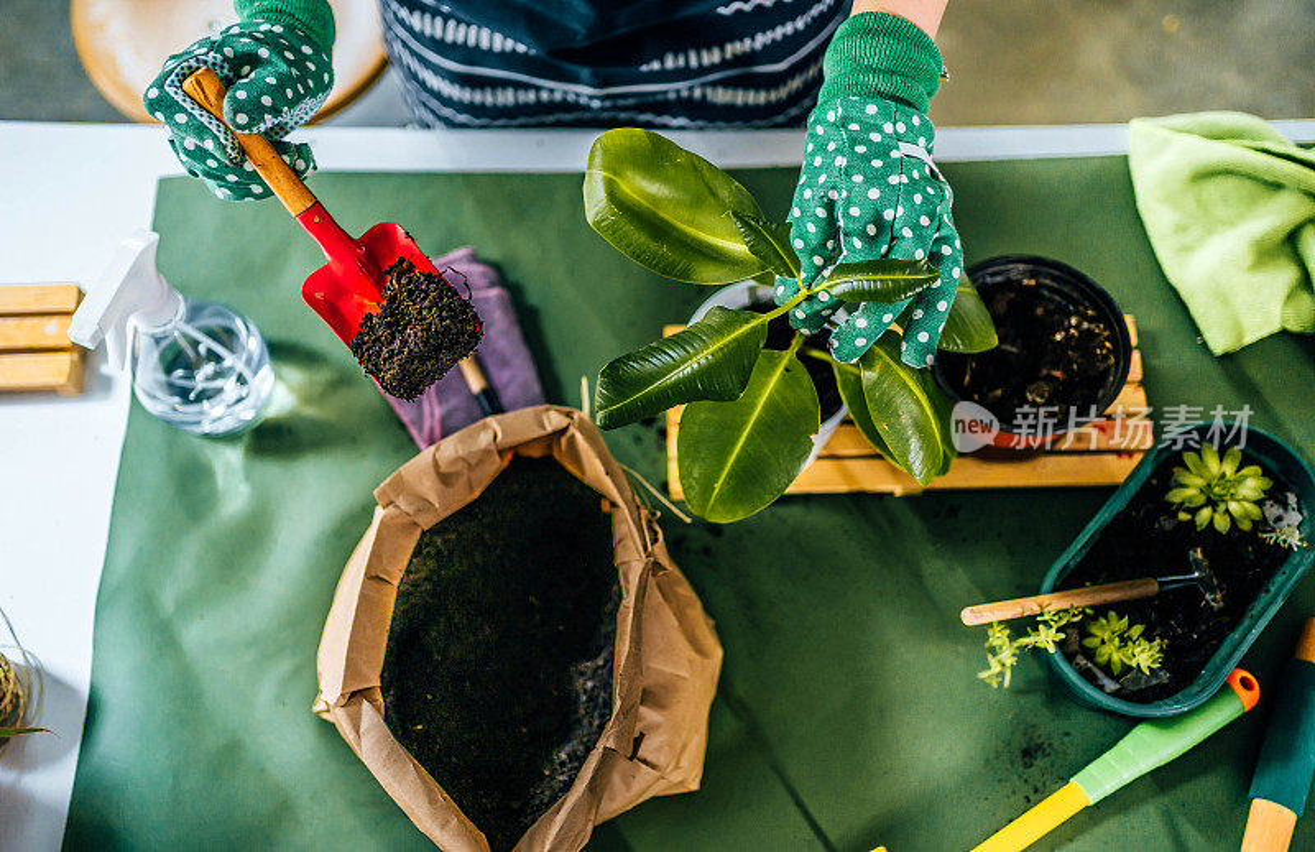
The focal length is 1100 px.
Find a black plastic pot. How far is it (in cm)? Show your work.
Pixel: (1062, 293)
Opposite edges: (1021, 448), (1059, 262)
Size in pixels = sqrt((1059 - 1021)^2 + (448 - 262)^2) = 190 px
Real size ≈ 13.3 cm
Depth = focal length * real size / size in pixels = 1100 * 13.3 / 190 = 77.0 cm
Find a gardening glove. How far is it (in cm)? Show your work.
Pixel: (875, 186)
Opposite edges: (858, 357), (878, 12)
Size in pixels = sqrt((878 - 858)^2 + (357 - 12)^2) = 346 px
Real size ≈ 21.8 cm
Depth = focal length * real size / size in pixels = 1100 * 21.8 / 346 = 69.3 cm
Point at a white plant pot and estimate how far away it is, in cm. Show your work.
Pixel: (758, 296)
Opposite edges: (725, 287), (830, 438)
Size in pixels = sqrt((830 - 725)^2 + (438 - 287)^2) = 184 px
Real size ≈ 12.5 cm
Depth = focal length * real size / size in pixels = 1100 * 12.5 / 184 = 74.7 cm
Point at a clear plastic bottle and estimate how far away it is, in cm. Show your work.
Pixel: (176, 346)
Opposite edges: (99, 278), (257, 418)
Size in pixels = sqrt((257 - 99)^2 + (418 - 278)^2) = 211 px
Real size ≈ 15.6 cm
Depth = focal length * real size / size in pixels = 1100 * 15.6 / 211 = 81.3 cm
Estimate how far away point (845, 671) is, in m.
0.795
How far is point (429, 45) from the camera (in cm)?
79.6
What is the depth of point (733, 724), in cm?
78.4
